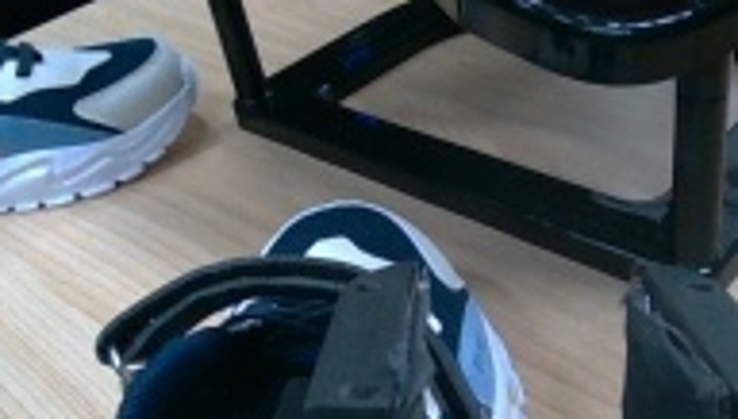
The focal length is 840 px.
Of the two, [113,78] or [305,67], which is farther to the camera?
[305,67]

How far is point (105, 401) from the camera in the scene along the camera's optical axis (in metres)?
0.302

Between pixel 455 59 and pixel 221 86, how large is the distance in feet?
0.443

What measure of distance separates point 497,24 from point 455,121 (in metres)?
0.152

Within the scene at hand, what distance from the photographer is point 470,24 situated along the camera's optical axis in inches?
10.80

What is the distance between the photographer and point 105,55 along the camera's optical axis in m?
0.431

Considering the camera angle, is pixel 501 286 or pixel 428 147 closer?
pixel 501 286

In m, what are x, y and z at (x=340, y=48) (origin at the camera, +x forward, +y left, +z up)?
(0.475, 0.014, 0.088)

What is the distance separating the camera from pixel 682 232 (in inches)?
10.68

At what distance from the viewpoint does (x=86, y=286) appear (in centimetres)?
36.1

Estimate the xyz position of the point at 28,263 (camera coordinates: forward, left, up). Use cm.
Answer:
(38.4, 14.9, -2.5)

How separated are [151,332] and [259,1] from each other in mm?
444

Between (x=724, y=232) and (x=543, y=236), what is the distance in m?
0.067

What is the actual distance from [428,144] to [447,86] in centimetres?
7.3

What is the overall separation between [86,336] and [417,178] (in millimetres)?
147

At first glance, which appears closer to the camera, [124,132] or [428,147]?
[428,147]

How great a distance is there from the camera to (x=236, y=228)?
374 mm

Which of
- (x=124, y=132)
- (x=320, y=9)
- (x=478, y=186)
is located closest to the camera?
(x=478, y=186)

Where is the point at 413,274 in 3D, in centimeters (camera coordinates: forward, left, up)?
(10.5, -0.6, -0.8)

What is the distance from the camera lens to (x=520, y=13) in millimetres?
253

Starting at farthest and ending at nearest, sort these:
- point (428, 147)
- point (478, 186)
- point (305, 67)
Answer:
point (305, 67) → point (428, 147) → point (478, 186)

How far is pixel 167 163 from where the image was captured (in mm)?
432

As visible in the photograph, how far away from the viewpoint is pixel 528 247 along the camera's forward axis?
12.71 inches
